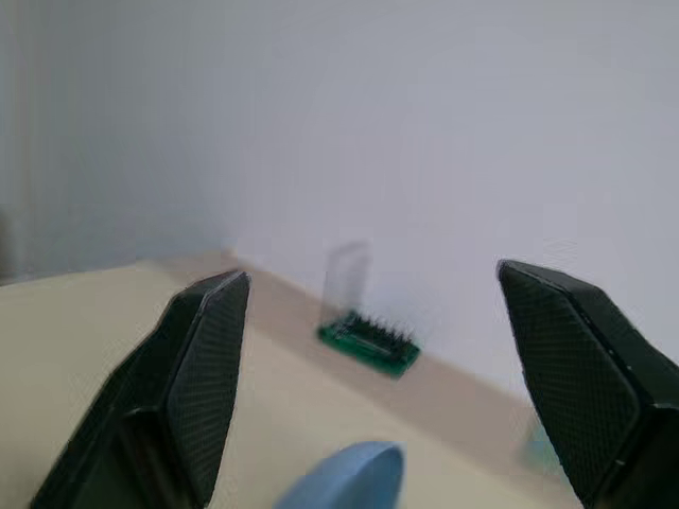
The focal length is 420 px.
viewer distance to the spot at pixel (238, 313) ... 0.096 m
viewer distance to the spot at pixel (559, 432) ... 0.076 m
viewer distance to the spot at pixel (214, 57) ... 0.871 m
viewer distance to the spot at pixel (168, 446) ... 0.061 m
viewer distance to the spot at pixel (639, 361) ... 0.062 m
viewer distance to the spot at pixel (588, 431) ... 0.068 m
